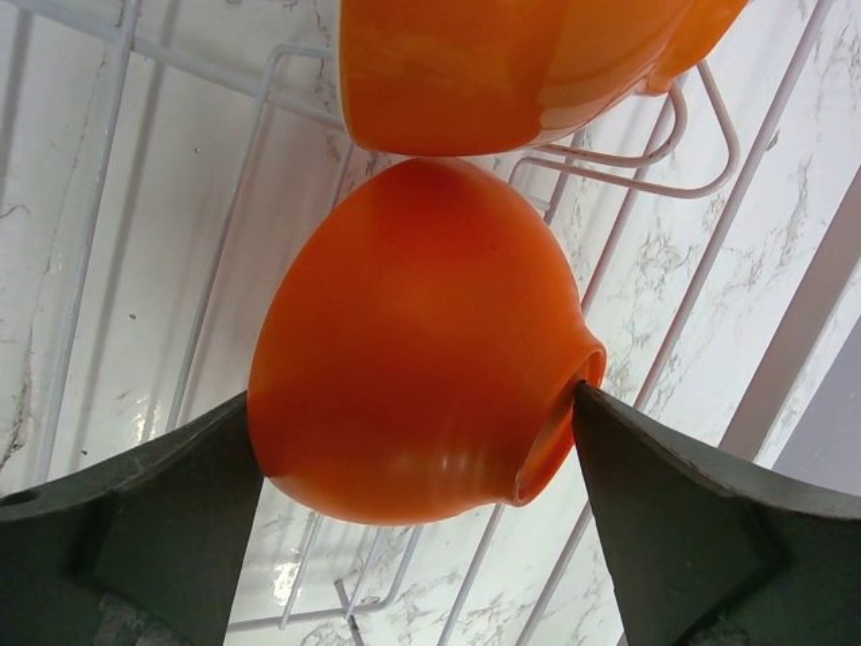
**How far would the fingers have to move in a straight line to touch the outer orange bowl seen at (447, 77)?
(a) 5 inches
(b) 4 inches**
(b)

